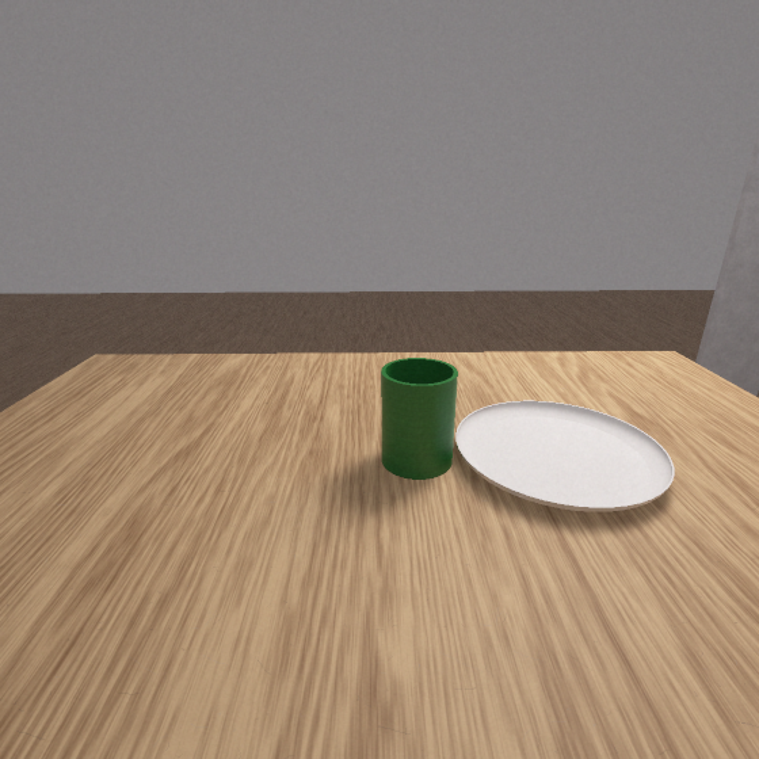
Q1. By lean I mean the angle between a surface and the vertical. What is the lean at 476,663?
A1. Around 90 deg

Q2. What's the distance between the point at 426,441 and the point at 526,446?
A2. Around 0.12 m

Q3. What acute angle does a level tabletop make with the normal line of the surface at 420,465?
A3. Around 0 deg

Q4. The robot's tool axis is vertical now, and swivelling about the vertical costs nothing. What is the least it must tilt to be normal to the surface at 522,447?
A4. Around 0 deg

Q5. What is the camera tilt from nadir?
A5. Around 67 deg

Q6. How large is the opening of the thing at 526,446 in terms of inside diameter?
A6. Around 0.18 m

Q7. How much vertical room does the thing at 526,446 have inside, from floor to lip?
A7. Around 0.01 m

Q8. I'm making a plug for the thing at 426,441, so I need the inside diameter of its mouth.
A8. Around 0.06 m

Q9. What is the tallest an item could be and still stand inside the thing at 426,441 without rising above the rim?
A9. Around 0.08 m

